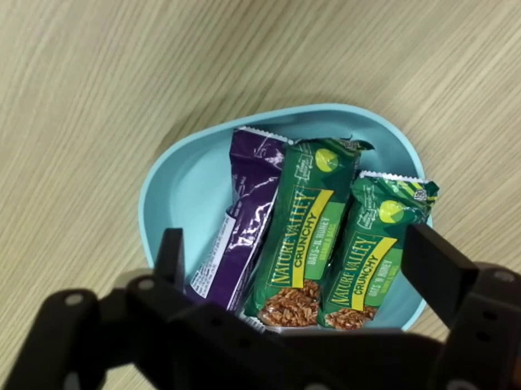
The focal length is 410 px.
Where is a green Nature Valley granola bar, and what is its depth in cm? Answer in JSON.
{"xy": [321, 162], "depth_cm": 22.8}
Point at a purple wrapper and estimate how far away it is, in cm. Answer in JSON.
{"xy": [220, 279], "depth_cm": 27.7}
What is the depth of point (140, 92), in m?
0.273
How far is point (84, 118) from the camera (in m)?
0.282
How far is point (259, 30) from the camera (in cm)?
25.3
